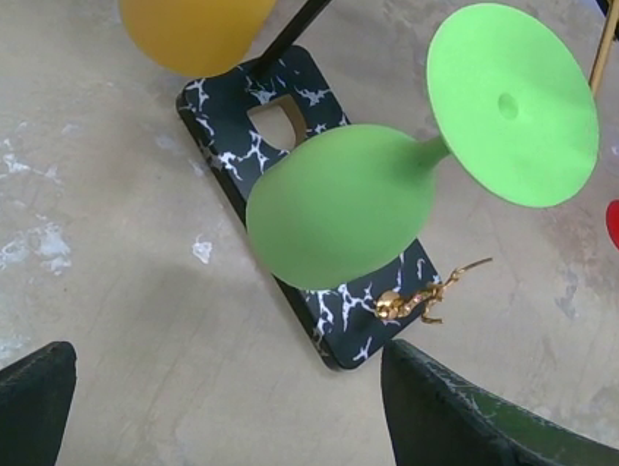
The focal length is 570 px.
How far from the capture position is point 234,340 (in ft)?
1.41

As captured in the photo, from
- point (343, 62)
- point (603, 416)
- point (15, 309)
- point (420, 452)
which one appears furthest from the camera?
point (603, 416)

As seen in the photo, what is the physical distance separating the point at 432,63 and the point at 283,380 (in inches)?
12.11

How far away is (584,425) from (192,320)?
44.6cm

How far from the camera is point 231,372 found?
0.42 m

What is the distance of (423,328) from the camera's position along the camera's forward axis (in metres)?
0.53

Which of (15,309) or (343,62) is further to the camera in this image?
(343,62)

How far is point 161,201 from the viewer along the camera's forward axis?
42.9cm

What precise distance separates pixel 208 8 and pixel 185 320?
22.4 centimetres

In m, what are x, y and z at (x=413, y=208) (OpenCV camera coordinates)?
(0.046, -0.011, 0.262)

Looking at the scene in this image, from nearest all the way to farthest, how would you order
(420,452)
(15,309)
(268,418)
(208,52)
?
(420,452)
(208,52)
(15,309)
(268,418)

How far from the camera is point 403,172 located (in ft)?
0.82

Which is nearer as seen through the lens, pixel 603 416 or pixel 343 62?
pixel 343 62

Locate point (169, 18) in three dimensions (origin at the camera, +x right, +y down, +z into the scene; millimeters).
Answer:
(-71, -107, 284)

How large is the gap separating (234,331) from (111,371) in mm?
97

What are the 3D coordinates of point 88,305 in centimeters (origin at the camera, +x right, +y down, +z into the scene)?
(-15.3, 5.0, 38.0)

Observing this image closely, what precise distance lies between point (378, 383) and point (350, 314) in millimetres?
69

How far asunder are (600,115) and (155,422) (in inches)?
27.09

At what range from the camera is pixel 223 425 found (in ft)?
1.33

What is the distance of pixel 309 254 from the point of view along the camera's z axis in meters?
0.29

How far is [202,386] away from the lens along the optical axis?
0.41 metres

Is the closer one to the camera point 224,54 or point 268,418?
point 224,54

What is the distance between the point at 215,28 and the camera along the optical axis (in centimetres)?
29.0
